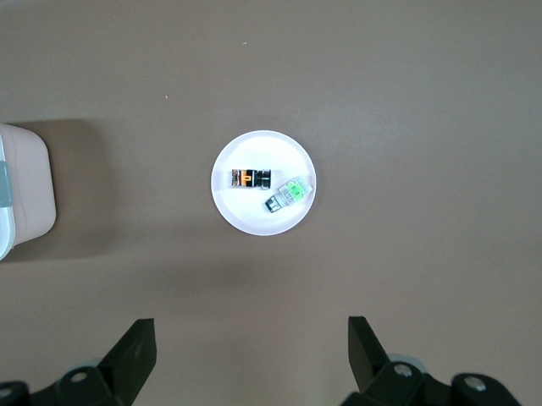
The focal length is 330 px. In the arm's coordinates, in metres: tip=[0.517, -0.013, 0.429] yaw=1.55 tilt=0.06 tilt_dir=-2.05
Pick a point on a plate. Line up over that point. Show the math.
Plate: pixel (260, 150)
Going straight down, the gripper lands at: (278, 216)
Gap right in the picture ~ -0.030 m
Gap up in the picture ~ 0.119 m
Picture right, in the arm's axes = (cos(yaw), sin(yaw)) = (cos(1.55), sin(1.55)) = (0.021, 1.000)
Picture up, in the arm's axes = (-sin(yaw), cos(yaw)) = (-1.000, 0.021)
Move = gap right * picture right + gap up * picture up = -0.030 * (0.021, 1.000) + 0.119 * (-1.000, 0.021) = (-0.120, -0.028) m
New position = tip + move = (0.517, -0.013) + (-0.120, -0.028) = (0.397, -0.041) m
Length of the move = sqrt((-0.120)**2 + (-0.028)**2) = 0.123 m
Lined up already (within 0.02 m)? 0.123 >= 0.02, so no
